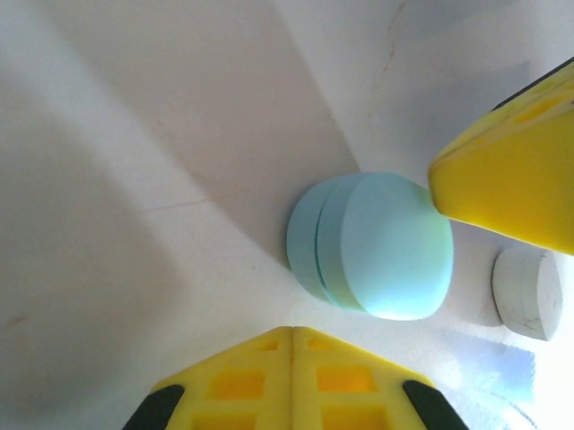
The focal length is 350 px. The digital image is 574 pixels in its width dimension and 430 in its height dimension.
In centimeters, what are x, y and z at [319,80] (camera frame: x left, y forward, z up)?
(-1.0, 11.2, 4.3)

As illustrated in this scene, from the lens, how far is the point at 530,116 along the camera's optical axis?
84mm

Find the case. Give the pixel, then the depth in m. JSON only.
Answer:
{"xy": [377, 246], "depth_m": 0.090}

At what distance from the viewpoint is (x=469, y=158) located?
0.087 m

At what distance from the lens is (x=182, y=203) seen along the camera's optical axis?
8.4 centimetres

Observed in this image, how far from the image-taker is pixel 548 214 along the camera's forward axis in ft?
0.253

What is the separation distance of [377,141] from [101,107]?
0.094 m

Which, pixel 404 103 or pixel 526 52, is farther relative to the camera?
pixel 526 52

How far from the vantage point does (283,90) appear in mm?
103

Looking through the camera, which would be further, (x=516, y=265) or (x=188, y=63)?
(x=516, y=265)

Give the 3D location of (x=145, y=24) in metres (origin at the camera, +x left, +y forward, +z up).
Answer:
(0.031, 0.077, 0.042)

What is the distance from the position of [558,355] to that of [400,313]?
0.311m

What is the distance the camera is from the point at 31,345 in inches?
2.56

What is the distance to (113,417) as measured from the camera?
0.074 m

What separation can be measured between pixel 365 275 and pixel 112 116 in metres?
0.068

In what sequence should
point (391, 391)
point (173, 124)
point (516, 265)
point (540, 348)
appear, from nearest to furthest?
point (391, 391) < point (173, 124) < point (516, 265) < point (540, 348)

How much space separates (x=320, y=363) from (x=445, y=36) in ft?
0.534

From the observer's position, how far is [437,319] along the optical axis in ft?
0.542
